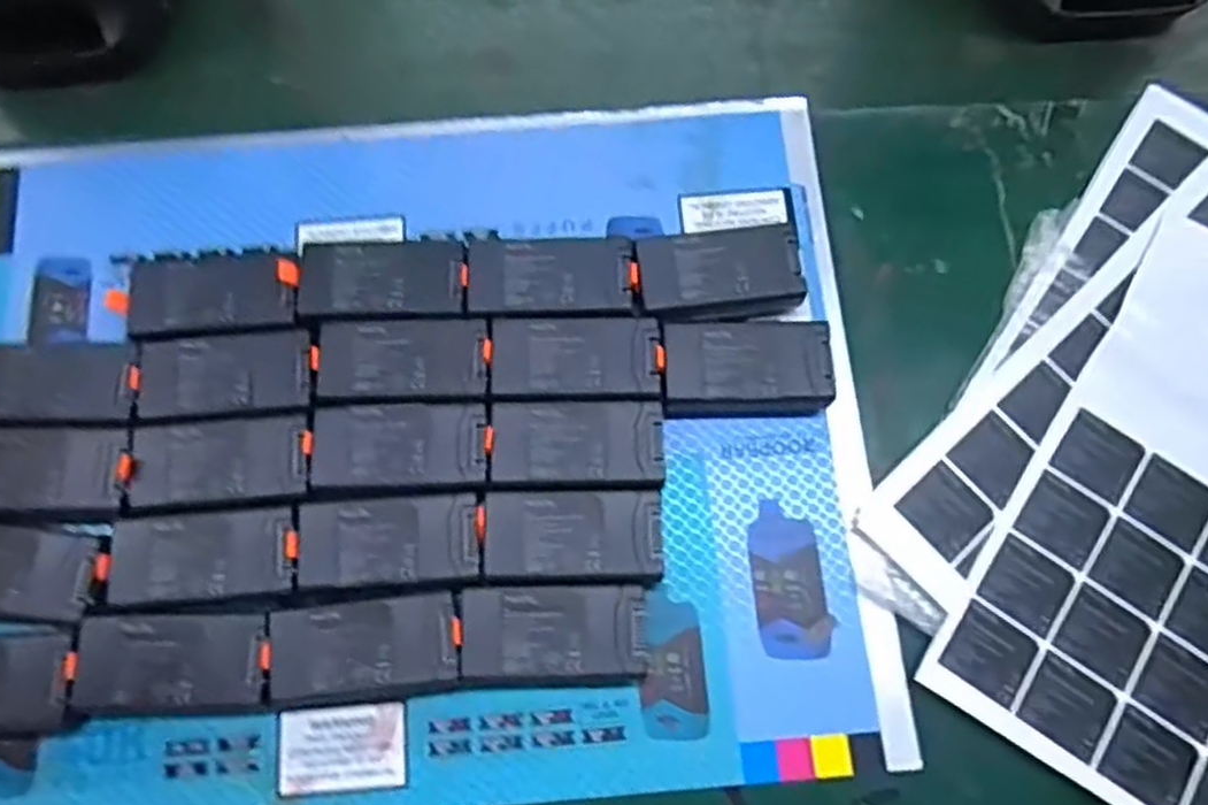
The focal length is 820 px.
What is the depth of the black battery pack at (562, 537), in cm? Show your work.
Edges: (484, 536), (663, 536)
Physical span ≈ 9.1 cm
Apparent span = 663 − 484 = 179 px
Depth = focal length × physical span / apparent span = 820 × 9.1 / 179 = 41.7 cm
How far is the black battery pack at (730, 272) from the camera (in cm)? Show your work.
Edges: (639, 286), (801, 268)
Physical span ≈ 9.0 cm
Apparent span = √((801 − 639)² + (286 − 268)²) = 163 px
Depth = focal length × physical span / apparent span = 820 × 9.0 / 163 = 45.3 cm
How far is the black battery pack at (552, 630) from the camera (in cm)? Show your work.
Edges: (461, 638), (644, 635)
Physical span ≈ 8.9 cm
Apparent span = √((644 − 461)² + (638 − 635)²) = 183 px
Depth = focal length × physical span / apparent span = 820 × 8.9 / 183 = 39.9 cm
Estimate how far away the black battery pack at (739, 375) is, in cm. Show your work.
Edges: (664, 369), (833, 367)
Physical span ≈ 9.0 cm
Apparent span = √((833 − 664)² + (369 − 367)²) = 169 px
Depth = focal length × physical span / apparent span = 820 × 9.0 / 169 = 43.7 cm
